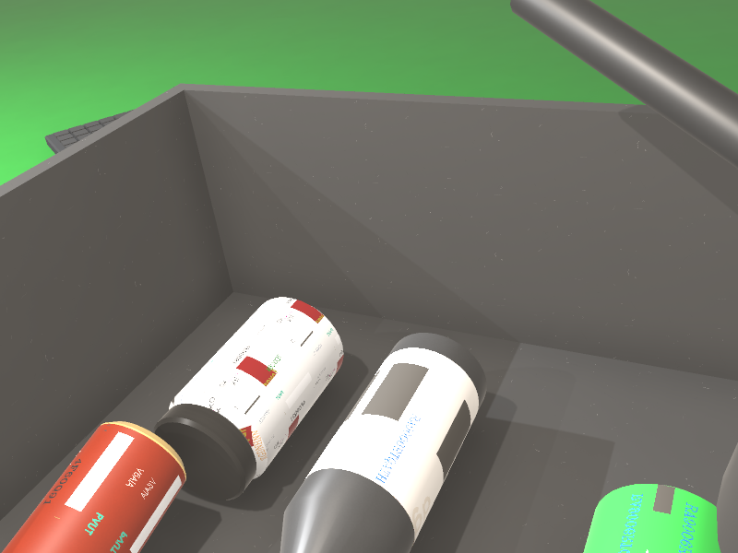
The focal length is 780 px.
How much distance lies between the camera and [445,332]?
550 millimetres

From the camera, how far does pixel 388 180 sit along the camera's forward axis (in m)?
0.51

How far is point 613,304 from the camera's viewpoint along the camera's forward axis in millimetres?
484

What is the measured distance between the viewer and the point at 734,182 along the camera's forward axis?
1.356ft

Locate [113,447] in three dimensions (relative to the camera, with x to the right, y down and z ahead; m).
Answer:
(-0.124, 0.083, 0.382)

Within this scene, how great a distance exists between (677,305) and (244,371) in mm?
257

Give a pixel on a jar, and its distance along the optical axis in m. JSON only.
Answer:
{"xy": [251, 396], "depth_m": 0.425}

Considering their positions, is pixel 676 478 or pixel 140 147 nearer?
pixel 676 478

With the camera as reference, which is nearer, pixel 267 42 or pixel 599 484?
pixel 599 484

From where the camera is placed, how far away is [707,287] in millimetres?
451

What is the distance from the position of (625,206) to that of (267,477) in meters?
0.26

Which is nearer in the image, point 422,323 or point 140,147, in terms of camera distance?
point 140,147

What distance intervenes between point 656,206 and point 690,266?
42 millimetres

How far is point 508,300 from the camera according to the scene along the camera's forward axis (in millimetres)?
516

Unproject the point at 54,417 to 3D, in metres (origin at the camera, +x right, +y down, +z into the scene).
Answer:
(-0.189, 0.085, 0.473)

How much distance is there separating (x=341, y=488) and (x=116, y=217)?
0.798 ft

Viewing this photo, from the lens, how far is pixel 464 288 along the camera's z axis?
526 mm

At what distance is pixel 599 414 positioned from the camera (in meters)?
0.47
